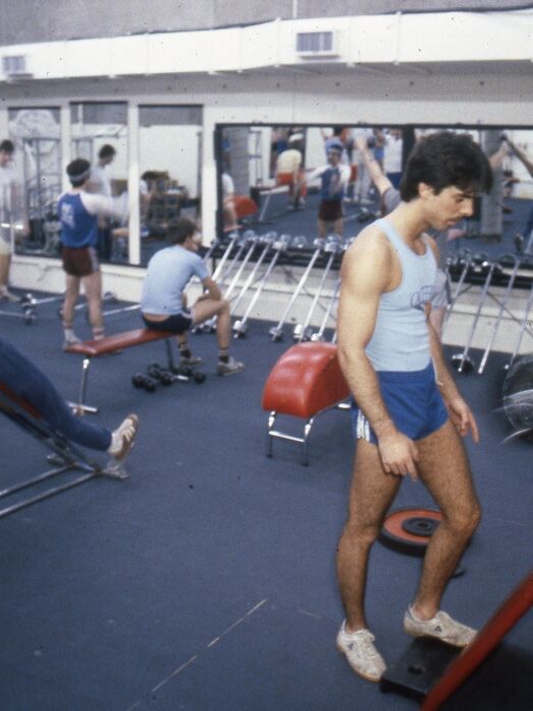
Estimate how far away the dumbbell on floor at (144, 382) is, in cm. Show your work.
Edge pixels: (131, 378), (157, 386)
Actual span ≈ 20.2 cm
Span in pixels = √((157 − 131)² + (386 − 378)²) = 27 px
Focal length ≈ 840 px
Depth = focal length × actual span / span in pixels = 840 × 20.2 / 27 = 628.4 cm
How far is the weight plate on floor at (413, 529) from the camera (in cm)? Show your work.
Edge pixels: (380, 529), (436, 529)
Actual span ≈ 24.7 cm
Span in pixels = 436 − 380 = 56 px
Depth = focal length × actual span / span in pixels = 840 × 24.7 / 56 = 370.5 cm
